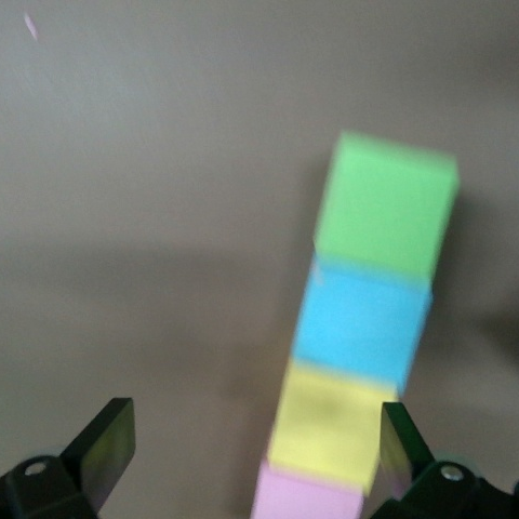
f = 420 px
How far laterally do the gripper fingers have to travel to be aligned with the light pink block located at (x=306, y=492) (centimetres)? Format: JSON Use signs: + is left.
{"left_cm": -2.3}
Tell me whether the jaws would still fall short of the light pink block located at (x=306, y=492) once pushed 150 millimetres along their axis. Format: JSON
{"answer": false}
